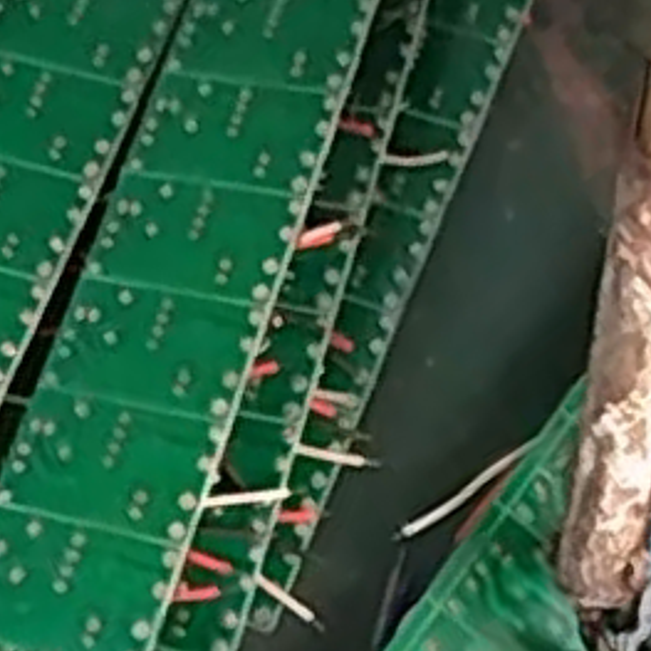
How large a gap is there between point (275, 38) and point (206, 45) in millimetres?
13

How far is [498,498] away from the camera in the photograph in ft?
0.848

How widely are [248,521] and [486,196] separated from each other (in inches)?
3.67

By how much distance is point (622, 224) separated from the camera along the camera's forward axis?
0.714 feet

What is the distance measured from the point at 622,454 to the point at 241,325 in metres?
0.064

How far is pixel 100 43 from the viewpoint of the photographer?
0.899 feet

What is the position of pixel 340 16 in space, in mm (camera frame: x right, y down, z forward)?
(3, -55, 261)

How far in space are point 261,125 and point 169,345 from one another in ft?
0.140

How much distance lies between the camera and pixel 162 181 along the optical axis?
25.6cm

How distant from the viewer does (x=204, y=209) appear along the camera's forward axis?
25.2 centimetres

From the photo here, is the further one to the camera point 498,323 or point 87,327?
point 498,323

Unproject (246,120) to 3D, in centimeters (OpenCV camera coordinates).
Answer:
(-1.4, -3.6, 25.7)

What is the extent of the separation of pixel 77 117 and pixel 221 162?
0.103 feet

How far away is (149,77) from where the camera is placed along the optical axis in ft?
0.882

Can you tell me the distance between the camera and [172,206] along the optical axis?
254mm

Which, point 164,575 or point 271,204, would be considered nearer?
point 164,575

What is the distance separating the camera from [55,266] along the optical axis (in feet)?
0.834

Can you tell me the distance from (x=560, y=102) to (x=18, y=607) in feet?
0.498

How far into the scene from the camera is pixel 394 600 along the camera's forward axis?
26.6 centimetres

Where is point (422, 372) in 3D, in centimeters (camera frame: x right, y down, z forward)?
(1.9, 0.9, 28.7)

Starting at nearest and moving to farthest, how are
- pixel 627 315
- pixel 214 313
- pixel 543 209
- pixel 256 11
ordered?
pixel 627 315 → pixel 214 313 → pixel 256 11 → pixel 543 209

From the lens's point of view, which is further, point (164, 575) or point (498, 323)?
point (498, 323)

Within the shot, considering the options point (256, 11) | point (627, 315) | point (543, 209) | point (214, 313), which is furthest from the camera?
point (543, 209)
